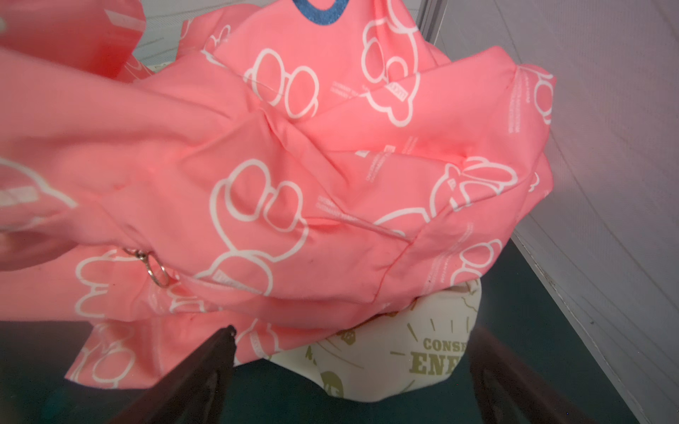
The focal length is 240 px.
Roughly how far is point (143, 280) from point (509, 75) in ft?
0.791

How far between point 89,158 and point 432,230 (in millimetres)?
143

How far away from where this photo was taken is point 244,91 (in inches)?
3.99

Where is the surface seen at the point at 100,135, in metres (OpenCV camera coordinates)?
(-0.083, -0.022, 0.081)

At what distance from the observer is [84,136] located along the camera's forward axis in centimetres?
7.9

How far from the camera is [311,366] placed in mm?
162

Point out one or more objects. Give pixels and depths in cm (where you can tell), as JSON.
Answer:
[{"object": "coral-pink printed cloth", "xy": [294, 165], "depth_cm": 10.9}, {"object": "cream patterned cloth", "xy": [386, 359]}]

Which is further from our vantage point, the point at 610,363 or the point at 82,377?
the point at 610,363

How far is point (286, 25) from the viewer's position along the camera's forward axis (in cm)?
11.9

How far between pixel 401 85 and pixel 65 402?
0.895ft

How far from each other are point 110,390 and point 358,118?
229 mm

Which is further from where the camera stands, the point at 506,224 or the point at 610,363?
the point at 610,363

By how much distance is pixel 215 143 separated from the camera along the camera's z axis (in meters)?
0.091

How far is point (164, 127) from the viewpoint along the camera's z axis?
0.086 meters

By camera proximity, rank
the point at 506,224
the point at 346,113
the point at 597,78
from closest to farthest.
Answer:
the point at 346,113
the point at 506,224
the point at 597,78

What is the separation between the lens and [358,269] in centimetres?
12.7

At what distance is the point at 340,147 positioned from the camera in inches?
4.76

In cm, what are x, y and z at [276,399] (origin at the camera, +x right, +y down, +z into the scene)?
(-4.7, 12.5, 16.3)
